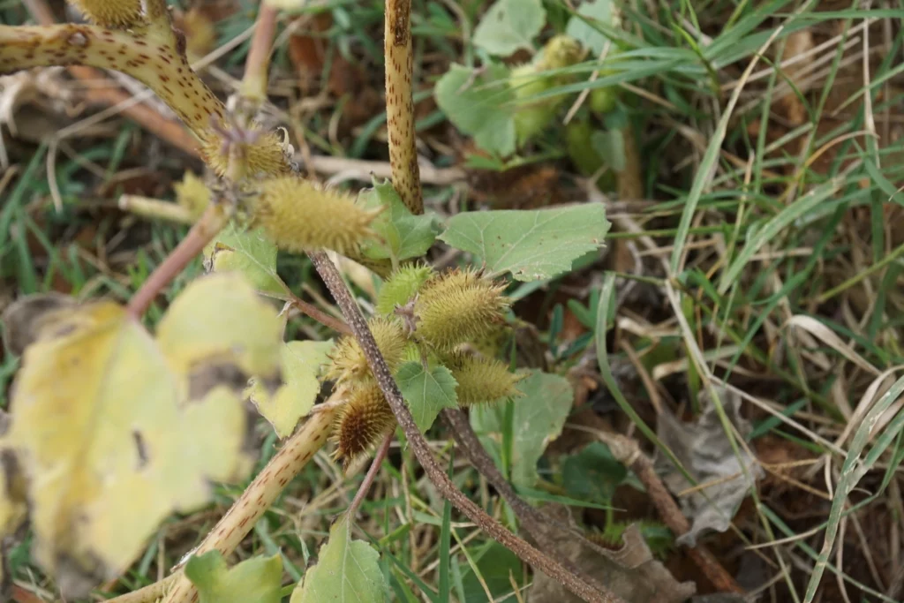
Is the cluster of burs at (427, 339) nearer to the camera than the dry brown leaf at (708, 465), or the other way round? the cluster of burs
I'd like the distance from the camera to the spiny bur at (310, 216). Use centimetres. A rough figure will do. approximately 23 cm
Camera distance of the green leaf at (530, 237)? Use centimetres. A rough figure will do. approximately 29 cm
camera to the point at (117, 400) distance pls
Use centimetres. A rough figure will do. approximately 21 cm
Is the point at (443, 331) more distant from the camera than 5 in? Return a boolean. true
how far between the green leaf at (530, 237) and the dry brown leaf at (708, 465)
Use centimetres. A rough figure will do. approximately 9 cm
